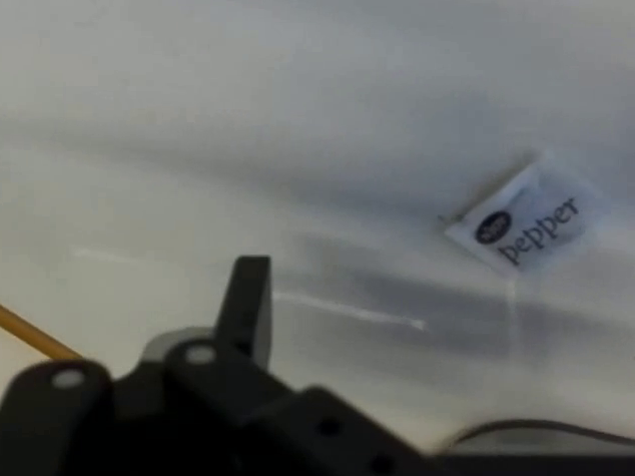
Is the white sachet more than 16 millimetres in width? Write 1 for yes and 0 for no.
1
